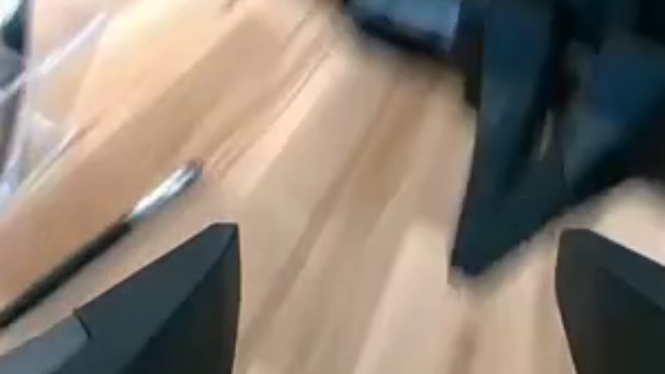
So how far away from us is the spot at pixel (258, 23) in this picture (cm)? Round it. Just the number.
51
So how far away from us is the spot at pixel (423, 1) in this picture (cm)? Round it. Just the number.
24
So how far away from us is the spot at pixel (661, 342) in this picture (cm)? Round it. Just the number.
8
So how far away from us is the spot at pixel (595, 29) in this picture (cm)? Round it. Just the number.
20
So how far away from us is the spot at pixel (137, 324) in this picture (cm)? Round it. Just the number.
7
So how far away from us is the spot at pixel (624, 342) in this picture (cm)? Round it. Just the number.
9
